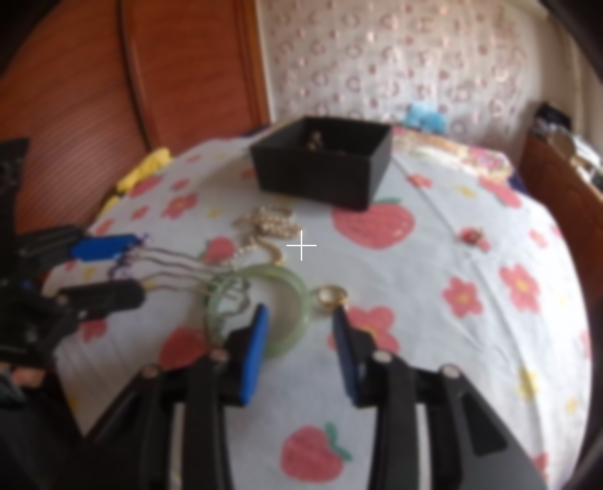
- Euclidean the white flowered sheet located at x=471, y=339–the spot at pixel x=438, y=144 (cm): 126.9
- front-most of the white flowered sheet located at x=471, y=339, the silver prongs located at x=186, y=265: white flowered sheet
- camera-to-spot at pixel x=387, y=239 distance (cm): 18.6
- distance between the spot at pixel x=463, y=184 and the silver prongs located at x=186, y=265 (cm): 33.7
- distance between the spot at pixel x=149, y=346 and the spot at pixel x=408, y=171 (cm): 33.3
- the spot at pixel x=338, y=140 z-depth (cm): 28.7
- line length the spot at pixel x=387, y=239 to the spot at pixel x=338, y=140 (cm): 17.6
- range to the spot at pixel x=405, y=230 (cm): 19.1
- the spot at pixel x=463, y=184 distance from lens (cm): 24.2
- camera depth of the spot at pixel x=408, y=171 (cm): 26.5
